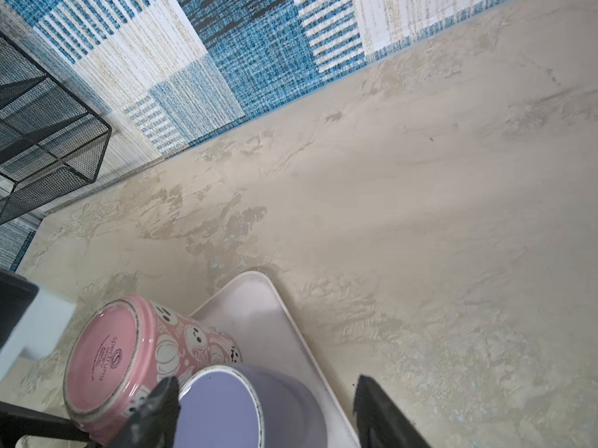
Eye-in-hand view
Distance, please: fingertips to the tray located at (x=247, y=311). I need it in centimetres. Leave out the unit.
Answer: 21.5
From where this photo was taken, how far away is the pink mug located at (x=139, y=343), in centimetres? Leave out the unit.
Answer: 19.5
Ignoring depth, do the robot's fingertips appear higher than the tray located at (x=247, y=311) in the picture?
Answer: no
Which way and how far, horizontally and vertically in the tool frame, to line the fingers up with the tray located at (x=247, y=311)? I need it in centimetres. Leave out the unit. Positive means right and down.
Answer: [-1.8, 12.1]
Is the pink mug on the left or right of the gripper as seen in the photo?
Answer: left
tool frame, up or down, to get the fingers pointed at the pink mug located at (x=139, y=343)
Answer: down
